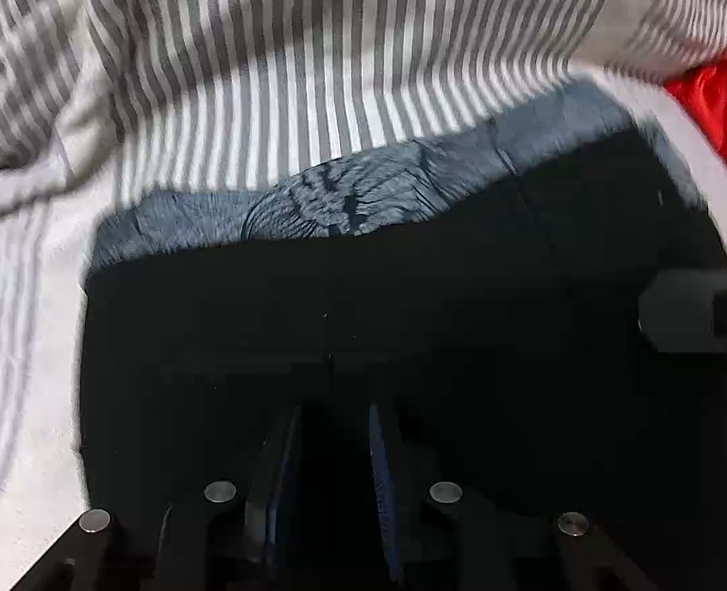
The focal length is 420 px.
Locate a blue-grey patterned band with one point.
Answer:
(334, 197)

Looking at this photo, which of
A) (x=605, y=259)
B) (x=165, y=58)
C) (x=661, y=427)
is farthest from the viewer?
(x=165, y=58)

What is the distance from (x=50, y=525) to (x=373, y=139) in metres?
0.314

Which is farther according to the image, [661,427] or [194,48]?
[194,48]

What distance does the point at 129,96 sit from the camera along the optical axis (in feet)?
0.784

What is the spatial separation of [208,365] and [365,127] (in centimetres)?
19.7

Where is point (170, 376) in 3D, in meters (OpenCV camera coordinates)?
(-0.068, 0.029, 0.134)

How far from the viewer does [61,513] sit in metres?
0.166

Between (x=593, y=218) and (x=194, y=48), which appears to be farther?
(x=194, y=48)

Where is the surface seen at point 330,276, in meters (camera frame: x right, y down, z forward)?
(-0.012, -0.007, 0.149)

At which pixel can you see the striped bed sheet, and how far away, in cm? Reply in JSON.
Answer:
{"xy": [267, 12], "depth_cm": 21.6}

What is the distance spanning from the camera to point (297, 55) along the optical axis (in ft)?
0.836

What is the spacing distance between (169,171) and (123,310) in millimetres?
150

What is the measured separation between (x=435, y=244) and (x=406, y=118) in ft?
0.503

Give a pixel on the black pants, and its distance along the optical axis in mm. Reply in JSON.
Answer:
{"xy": [469, 330], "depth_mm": 141}

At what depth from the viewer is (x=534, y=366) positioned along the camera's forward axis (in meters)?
0.132

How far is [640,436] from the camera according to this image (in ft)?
0.366

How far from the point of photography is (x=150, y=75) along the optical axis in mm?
229

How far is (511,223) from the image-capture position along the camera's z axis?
158 millimetres

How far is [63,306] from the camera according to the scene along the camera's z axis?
0.219m
